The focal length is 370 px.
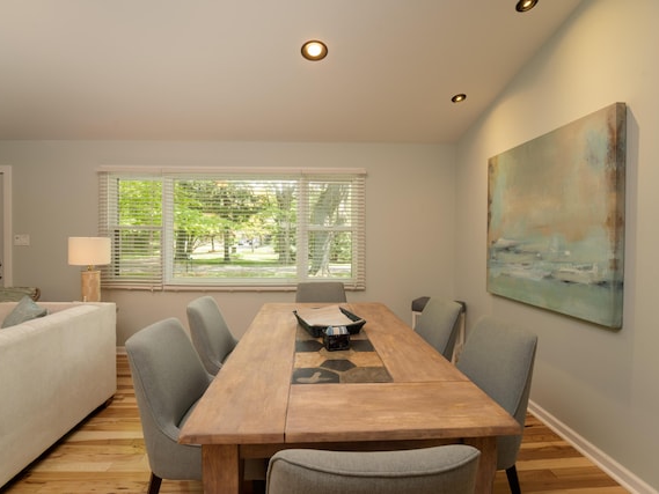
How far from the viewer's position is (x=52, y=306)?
2686 millimetres

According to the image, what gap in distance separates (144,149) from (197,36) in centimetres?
170

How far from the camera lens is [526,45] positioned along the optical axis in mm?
2604

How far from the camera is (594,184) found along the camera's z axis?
2087 mm

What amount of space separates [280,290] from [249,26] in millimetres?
2428

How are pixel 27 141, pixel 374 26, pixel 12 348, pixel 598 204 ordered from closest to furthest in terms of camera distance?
pixel 12 348, pixel 598 204, pixel 374 26, pixel 27 141

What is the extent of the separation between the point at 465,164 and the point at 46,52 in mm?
3687

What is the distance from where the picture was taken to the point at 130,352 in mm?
1260

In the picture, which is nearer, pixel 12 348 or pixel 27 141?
pixel 12 348

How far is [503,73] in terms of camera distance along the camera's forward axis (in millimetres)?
2890

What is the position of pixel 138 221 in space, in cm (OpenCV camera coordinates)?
(-203, -27, 385)

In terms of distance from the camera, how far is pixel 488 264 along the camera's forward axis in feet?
10.7

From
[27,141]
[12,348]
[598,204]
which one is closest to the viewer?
[12,348]

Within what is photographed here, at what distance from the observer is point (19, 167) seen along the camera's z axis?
3763 millimetres

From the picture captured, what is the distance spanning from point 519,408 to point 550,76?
2.22m

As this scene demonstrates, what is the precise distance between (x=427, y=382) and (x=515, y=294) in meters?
1.91

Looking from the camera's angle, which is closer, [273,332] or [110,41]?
[273,332]

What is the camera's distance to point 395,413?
3.40 feet

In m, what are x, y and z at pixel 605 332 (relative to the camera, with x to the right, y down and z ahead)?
(1.53, 0.48, 2.08)

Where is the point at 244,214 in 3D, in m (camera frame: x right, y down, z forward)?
(-0.90, -0.34, 3.89)

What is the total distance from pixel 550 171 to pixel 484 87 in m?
1.03

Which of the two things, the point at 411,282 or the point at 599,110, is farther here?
the point at 411,282

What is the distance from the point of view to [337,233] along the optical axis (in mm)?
3971
